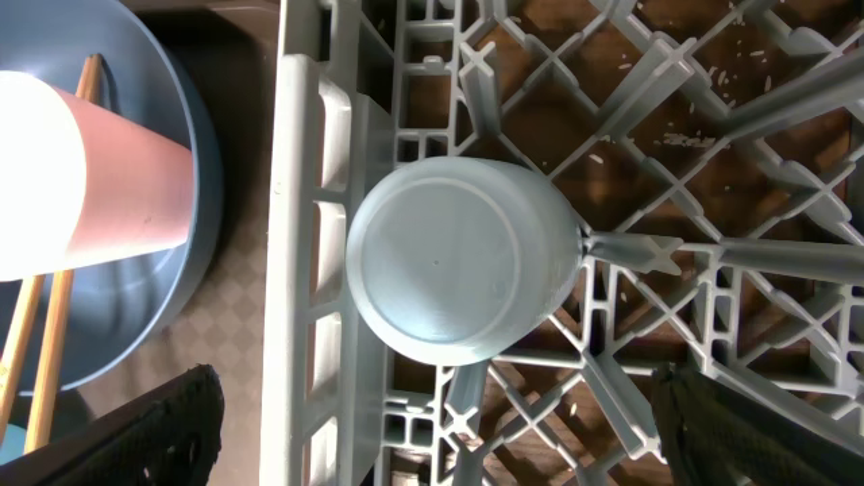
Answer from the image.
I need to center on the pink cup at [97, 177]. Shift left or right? From what I can see, left.
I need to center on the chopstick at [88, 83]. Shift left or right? From what I can see, left.
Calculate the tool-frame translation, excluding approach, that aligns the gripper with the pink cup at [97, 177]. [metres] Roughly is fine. It's 0.12 metres left and 0.03 metres up.
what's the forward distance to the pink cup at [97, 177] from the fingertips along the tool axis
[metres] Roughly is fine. Close to 0.08 metres.
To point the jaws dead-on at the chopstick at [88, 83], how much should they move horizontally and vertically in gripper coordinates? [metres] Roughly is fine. It's 0.19 metres left and 0.05 metres up.
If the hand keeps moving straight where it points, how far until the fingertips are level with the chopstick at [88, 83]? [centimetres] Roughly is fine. About 18 centimetres along the axis.
